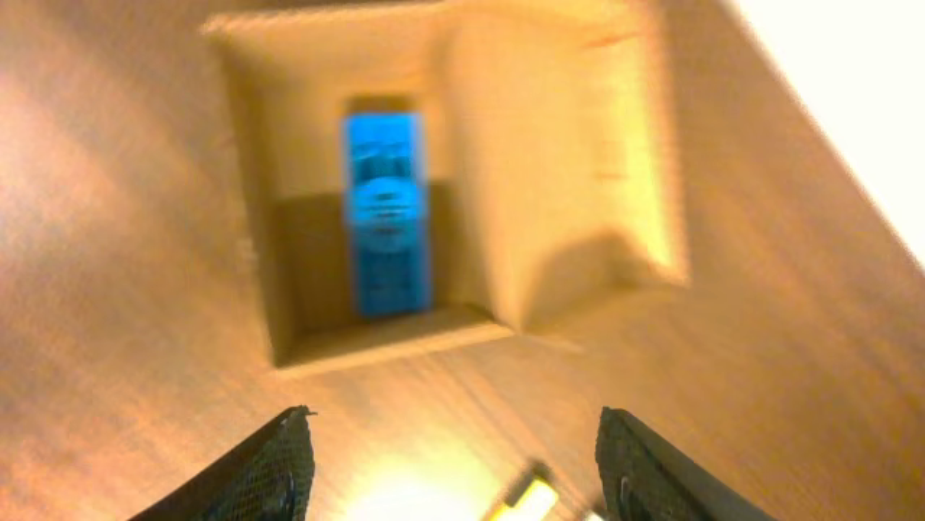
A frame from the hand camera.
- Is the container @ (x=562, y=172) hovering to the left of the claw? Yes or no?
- no
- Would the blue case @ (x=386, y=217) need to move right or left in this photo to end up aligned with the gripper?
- right
